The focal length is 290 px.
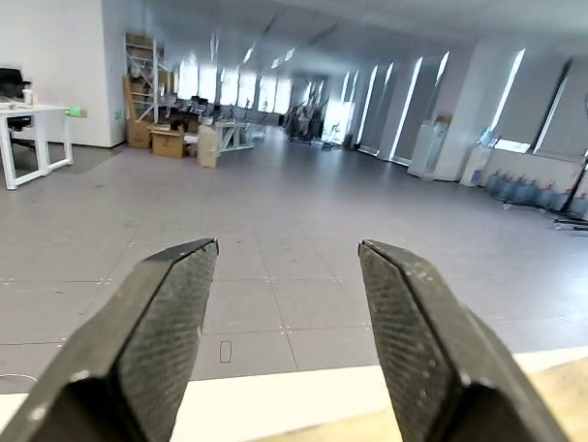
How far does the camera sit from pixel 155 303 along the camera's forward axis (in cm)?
6.1

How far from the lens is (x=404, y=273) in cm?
6.9

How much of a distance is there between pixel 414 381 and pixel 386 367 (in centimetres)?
1.7

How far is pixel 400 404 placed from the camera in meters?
0.07

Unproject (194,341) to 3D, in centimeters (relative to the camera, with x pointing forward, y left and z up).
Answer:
(8.0, 2.8, -3.4)

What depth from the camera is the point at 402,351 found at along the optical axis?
6.6cm

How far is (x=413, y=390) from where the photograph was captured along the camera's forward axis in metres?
0.06

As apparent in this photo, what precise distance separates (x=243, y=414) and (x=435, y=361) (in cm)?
32.7

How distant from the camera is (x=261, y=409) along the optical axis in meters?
0.32

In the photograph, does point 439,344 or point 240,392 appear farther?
point 240,392

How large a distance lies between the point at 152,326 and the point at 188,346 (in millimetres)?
20

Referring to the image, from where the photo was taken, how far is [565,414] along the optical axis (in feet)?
1.19

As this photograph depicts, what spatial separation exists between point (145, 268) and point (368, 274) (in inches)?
2.49

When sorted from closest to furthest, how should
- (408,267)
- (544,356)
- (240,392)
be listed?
1. (408,267)
2. (240,392)
3. (544,356)

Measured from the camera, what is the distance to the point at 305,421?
12.32 inches

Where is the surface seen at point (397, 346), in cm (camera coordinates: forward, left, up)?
(6.9, -2.5, -3.0)

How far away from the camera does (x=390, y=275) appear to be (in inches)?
2.89

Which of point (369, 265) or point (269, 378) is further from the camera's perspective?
point (269, 378)

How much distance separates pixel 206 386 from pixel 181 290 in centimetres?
32.5

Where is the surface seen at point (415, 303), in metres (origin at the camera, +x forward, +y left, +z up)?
(0.062, -0.026, -0.018)

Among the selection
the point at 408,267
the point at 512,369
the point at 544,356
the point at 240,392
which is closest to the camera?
the point at 512,369

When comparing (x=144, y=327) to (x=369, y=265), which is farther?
(x=369, y=265)

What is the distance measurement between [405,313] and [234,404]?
1.074 ft
